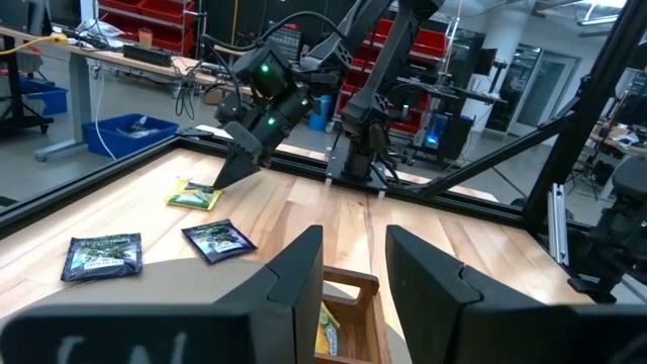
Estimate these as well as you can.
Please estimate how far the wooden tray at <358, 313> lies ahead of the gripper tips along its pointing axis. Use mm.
Approximately 147 millimeters.

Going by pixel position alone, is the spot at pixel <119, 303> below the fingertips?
Yes.

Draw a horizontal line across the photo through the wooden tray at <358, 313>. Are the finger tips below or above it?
Above.

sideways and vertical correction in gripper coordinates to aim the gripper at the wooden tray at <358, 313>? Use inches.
0.8 inches right, 6.3 inches down.

